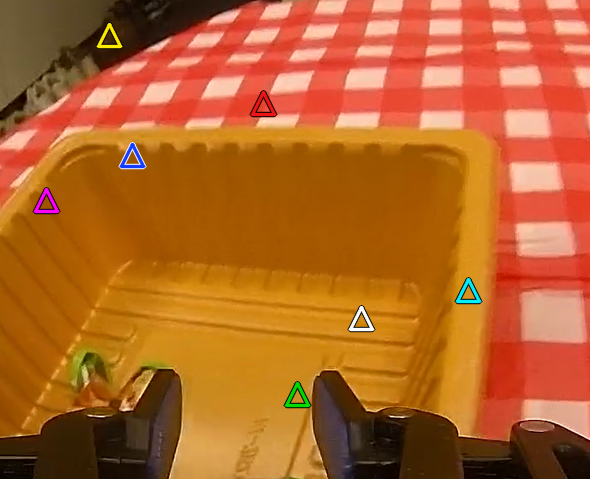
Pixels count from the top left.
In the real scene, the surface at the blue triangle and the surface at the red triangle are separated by 16.6 centimetres, point to point.
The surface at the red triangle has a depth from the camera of 44.8 centimetres.
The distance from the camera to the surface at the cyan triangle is 19.4 centimetres.
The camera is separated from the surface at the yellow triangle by 268.8 centimetres.
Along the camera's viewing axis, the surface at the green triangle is 25.3 centimetres out.
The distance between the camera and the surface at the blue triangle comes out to 30.3 centimetres.
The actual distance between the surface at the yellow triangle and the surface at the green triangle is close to 276.2 centimetres.
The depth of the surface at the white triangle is 27.8 centimetres.
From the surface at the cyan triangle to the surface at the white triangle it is 9.0 centimetres.
